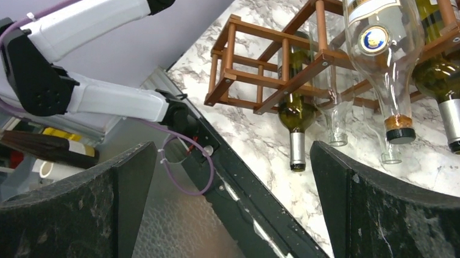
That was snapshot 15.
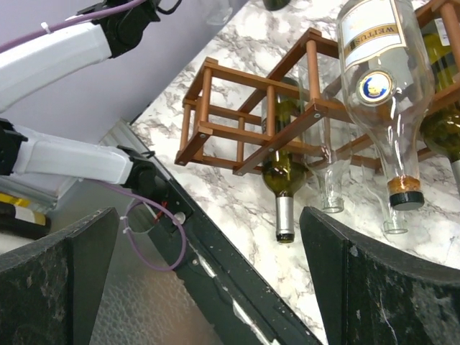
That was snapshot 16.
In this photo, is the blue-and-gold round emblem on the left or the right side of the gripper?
Right
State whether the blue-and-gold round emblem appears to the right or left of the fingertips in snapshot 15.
Right
